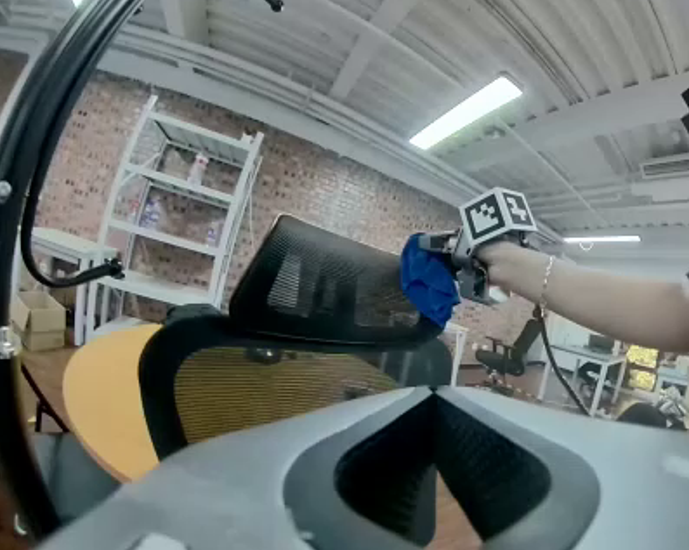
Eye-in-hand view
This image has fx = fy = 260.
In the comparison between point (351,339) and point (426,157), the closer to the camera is point (351,339).
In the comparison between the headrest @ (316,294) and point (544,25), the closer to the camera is the headrest @ (316,294).
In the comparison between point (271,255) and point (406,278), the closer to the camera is point (271,255).
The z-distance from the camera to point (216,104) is 244 cm.
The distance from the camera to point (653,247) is 221 cm.
